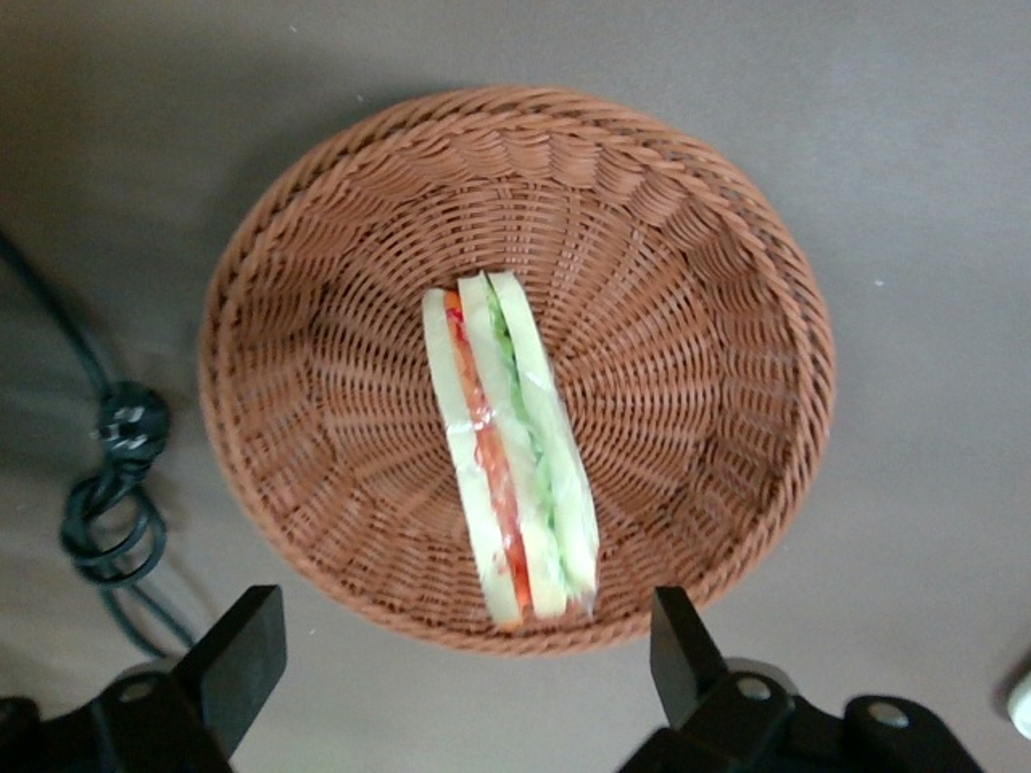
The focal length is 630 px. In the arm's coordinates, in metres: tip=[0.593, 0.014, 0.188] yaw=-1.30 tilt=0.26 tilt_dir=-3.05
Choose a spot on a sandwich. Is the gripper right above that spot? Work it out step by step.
Sandwich: at (524, 490)
Spot straight below the gripper: (500, 414)
Offset right in the image ≈ 0.011 m
Offset up in the image ≈ -0.025 m
Image right, in the arm's axes = (cos(yaw), sin(yaw)) = (cos(-1.30), sin(-1.30)) = (0.267, -0.964)
Image up, in the arm's axes = (-sin(yaw), cos(yaw)) = (0.964, 0.267)
Move = offset right × image right + offset up × image up = 0.011 × (0.267, -0.964) + (-0.025) × (0.964, 0.267) = (-0.021, -0.017) m
Target = tip + move = (0.593, 0.014) + (-0.021, -0.017) = (0.572, -0.003) m
Distance to move = √((-0.021)² + (-0.017)²) = 0.027 m
Lined up (within 0.02 m)? 0.027 ≥ 0.02, so no
